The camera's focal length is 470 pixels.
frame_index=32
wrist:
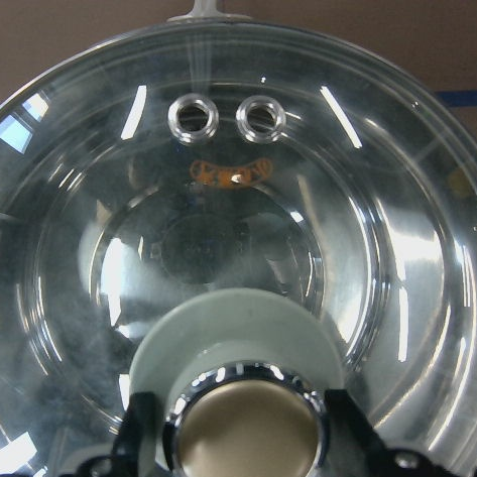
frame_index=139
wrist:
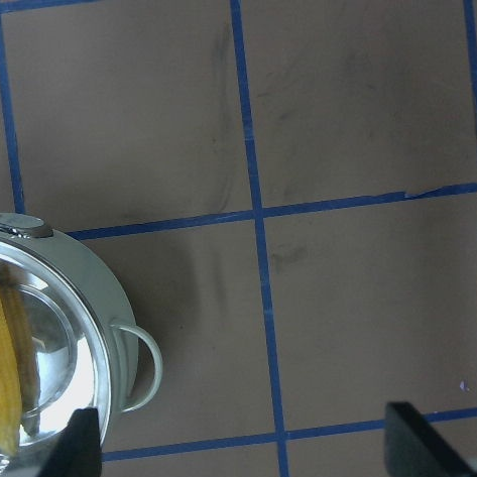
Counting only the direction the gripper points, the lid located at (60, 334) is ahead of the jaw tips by 28 centimetres.
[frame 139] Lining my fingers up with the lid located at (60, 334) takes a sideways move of 15 centimetres left.
